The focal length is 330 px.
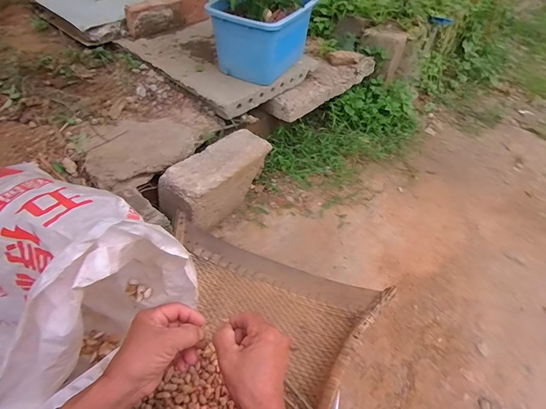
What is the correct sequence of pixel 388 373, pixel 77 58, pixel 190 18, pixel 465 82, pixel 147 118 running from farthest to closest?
pixel 465 82 > pixel 190 18 > pixel 77 58 > pixel 147 118 > pixel 388 373

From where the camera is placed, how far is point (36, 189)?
512 mm

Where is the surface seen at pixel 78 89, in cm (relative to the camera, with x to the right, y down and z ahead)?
(-63.6, -37.8, 108.3)

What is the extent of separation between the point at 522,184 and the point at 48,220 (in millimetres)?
1643

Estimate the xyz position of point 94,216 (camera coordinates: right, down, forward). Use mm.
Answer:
(-248, 17, 458)

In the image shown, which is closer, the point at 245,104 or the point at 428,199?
the point at 245,104

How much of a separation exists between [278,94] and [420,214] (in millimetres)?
680

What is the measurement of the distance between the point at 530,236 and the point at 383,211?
1.733 feet

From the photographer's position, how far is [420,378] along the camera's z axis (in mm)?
832

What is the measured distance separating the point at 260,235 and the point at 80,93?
29.20 inches

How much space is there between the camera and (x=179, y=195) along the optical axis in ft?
2.878

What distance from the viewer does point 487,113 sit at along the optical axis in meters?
1.699

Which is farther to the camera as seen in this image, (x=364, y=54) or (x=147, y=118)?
(x=364, y=54)

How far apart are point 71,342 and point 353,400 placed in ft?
2.100

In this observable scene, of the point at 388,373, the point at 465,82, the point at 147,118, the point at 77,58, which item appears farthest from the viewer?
the point at 465,82

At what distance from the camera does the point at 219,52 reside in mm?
1104

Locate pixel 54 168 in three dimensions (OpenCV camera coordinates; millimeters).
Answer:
(-558, -91, 844)

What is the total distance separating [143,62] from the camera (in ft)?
4.021

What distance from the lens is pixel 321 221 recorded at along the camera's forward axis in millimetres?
1131

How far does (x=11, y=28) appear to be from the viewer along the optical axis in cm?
125.7

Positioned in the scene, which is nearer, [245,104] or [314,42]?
[245,104]

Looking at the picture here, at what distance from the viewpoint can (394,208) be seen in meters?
1.217

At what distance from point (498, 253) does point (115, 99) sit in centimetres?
135.7
